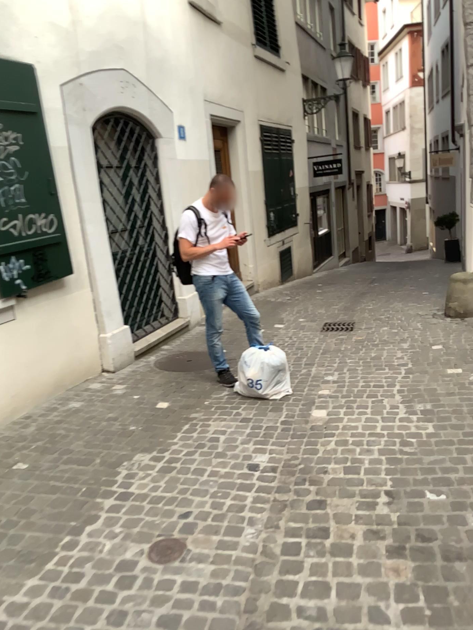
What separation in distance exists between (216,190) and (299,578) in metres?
2.96

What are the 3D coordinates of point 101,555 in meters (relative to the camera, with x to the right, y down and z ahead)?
(-0.60, 1.07, 2.40)

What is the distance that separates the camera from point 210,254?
427 cm

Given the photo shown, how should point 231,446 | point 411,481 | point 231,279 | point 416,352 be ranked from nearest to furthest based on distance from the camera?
point 411,481 → point 231,446 → point 231,279 → point 416,352

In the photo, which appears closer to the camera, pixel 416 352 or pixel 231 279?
pixel 231 279

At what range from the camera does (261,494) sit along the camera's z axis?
2.77 m

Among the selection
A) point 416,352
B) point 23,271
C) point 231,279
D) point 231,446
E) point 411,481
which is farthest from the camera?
point 416,352

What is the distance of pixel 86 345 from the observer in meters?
4.91

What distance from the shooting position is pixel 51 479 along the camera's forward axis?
3.11m

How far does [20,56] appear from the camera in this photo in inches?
162

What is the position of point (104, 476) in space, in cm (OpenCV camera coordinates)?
(-76, 93, 310)

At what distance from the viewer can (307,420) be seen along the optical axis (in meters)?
3.62

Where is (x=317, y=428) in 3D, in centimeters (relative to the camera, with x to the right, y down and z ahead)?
(52, 74, 348)

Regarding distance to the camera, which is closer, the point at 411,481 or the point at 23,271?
the point at 411,481

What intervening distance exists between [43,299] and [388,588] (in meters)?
3.33

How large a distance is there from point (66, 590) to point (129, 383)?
2656 millimetres

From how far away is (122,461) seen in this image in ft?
10.7

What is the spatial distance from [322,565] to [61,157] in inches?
146

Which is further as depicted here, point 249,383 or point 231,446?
point 249,383

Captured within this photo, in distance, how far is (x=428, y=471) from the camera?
277 centimetres

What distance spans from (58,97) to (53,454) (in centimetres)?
288

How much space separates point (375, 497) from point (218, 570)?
33.8 inches

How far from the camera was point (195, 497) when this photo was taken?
2.80m
